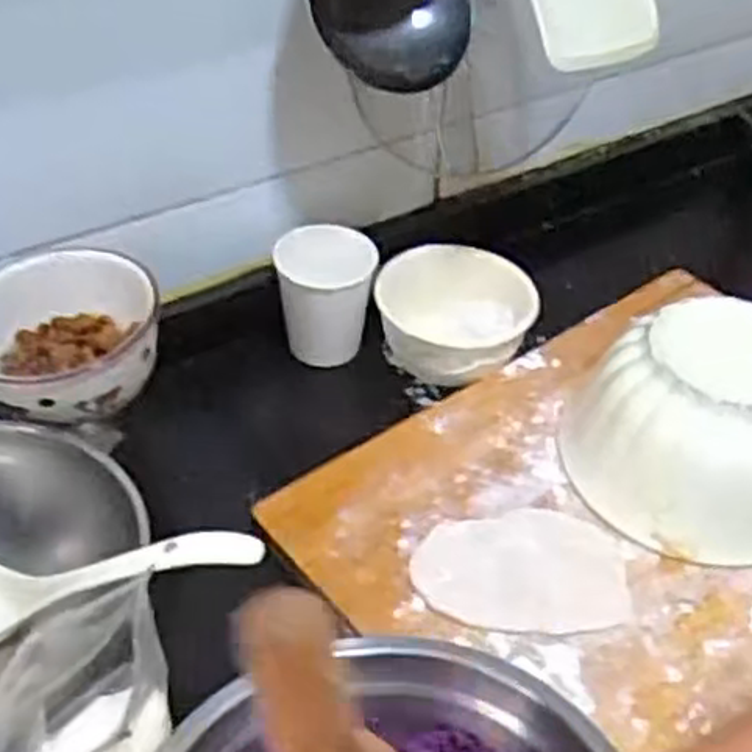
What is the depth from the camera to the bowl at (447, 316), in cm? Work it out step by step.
Edges: (375, 304), (540, 304)
Real size across the view ≈ 12.3 cm
Size in the image = 540 − 375 = 165 px
Focal length ≈ 1040 px
Depth = focal length × real size / size in the image = 1040 × 12.3 / 165 = 77.5 cm
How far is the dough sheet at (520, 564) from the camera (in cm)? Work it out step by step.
Edges: (408, 574), (627, 574)
Real size across the view ≈ 13.2 cm
Size in the image = 627 − 408 = 219 px
Depth = focal length × real size / size in the image = 1040 × 13.2 / 219 = 62.7 cm
